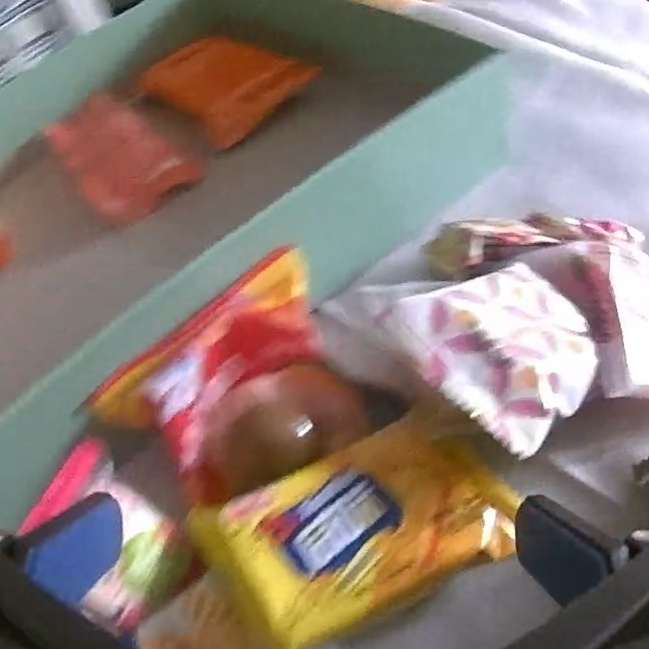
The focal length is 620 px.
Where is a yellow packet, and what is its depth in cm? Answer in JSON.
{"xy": [357, 534], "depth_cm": 16.4}
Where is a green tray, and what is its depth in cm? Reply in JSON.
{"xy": [403, 118], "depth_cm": 21.0}
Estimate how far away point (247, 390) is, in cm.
19.1
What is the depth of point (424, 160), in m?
0.231
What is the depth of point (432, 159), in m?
0.233
